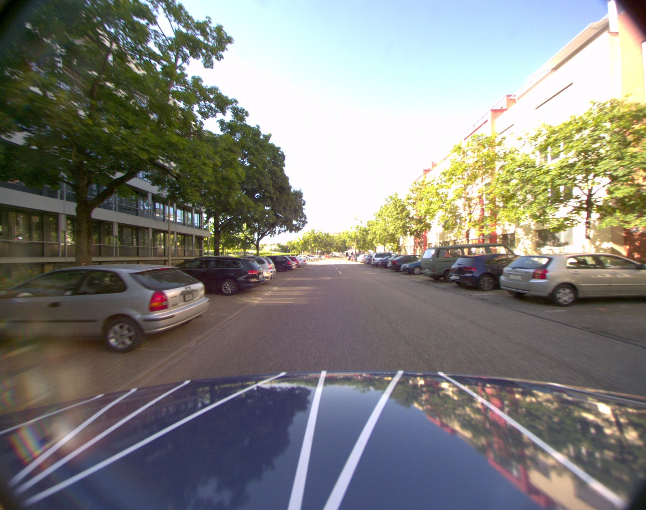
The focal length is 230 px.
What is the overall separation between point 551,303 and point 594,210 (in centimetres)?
1137

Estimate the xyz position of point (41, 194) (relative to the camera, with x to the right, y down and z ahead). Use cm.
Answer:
(-1855, -415, 1489)

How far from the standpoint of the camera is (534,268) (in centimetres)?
660

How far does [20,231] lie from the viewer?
14078 mm

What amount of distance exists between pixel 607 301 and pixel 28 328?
1242cm

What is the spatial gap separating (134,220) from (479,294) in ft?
87.0

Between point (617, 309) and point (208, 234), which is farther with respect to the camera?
point (208, 234)

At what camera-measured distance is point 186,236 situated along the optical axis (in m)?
30.1

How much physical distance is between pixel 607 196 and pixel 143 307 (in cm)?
1587

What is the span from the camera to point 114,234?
18699 millimetres

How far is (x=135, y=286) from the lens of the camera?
378cm

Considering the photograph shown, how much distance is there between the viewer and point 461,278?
9.18 m

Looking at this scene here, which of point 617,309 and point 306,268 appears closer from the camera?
point 617,309

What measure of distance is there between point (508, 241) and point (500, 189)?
31.1 ft

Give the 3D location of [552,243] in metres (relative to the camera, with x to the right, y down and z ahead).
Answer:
(17.97, -1.12, 17.86)

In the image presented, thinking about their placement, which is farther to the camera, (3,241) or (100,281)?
(3,241)

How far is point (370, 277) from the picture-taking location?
53.8 ft

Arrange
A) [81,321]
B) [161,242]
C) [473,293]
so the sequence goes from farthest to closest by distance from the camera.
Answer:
[161,242], [473,293], [81,321]

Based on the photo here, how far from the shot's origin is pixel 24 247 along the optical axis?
14.0 m

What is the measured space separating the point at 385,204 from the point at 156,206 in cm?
3485

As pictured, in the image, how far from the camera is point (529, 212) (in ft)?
37.8

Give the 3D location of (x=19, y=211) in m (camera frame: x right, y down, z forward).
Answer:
(-18.61, -2.82, 13.85)

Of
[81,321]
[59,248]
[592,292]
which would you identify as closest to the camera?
[81,321]
